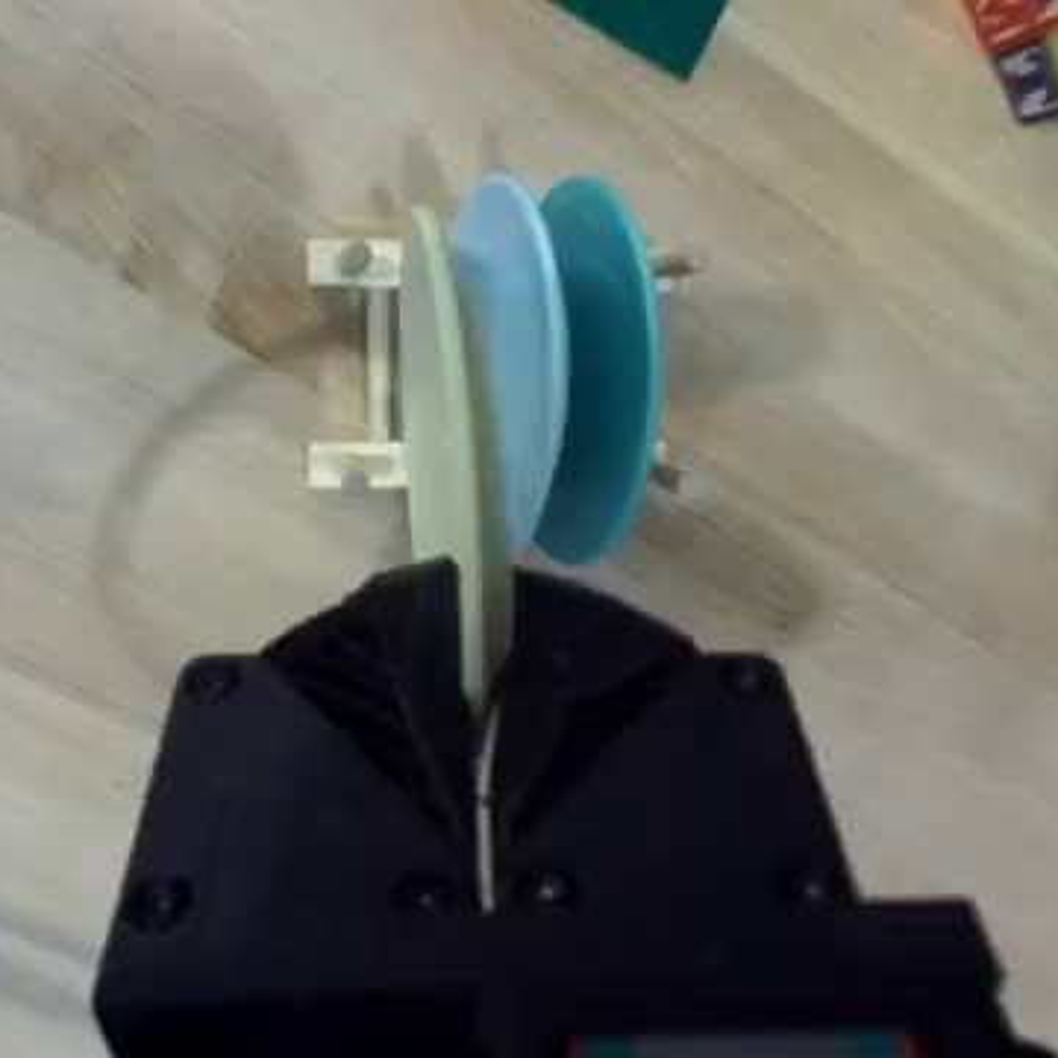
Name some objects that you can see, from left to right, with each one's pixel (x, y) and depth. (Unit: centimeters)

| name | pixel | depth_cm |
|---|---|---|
| light blue plate | [504, 260] | 29.1 |
| light blue plate | [601, 483] | 28.5 |

